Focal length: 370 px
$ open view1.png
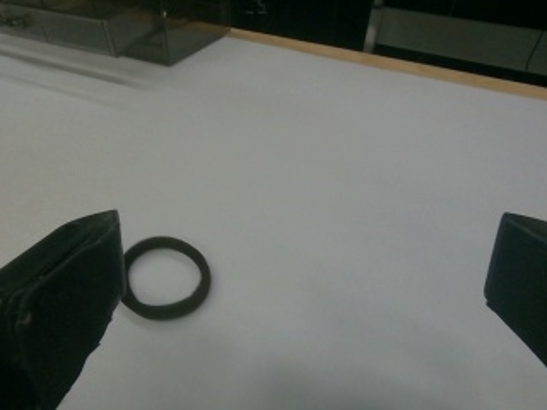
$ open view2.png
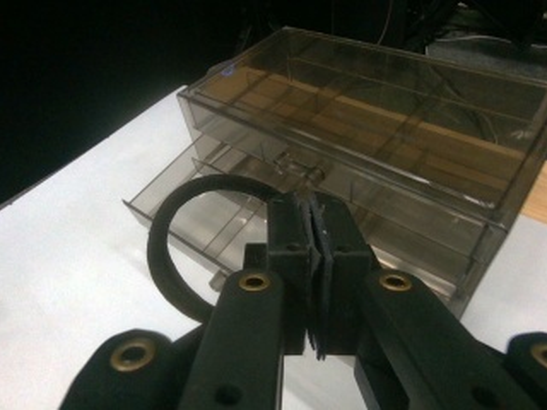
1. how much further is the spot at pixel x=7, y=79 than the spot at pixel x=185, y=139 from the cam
73.6cm behind.
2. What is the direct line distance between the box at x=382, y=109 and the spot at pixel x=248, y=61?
My estimate is 12.2cm.
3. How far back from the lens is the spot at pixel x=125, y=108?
It's 149.8cm away.
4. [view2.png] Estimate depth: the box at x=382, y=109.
I'd say 32.4cm.
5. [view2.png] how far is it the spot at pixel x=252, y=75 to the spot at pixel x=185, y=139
13.2cm
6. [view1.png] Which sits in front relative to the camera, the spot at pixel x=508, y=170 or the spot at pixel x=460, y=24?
The spot at pixel x=508, y=170 is closer to the camera.
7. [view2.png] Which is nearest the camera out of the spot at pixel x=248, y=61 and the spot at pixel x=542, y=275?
The spot at pixel x=542, y=275, I think.
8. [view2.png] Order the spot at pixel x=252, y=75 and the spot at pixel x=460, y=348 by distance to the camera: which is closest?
That would be the spot at pixel x=460, y=348.
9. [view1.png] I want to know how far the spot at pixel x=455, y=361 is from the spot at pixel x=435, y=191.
Estimated: 12.3cm.
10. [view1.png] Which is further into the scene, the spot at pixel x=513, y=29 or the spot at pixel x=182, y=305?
The spot at pixel x=513, y=29, I'd say.
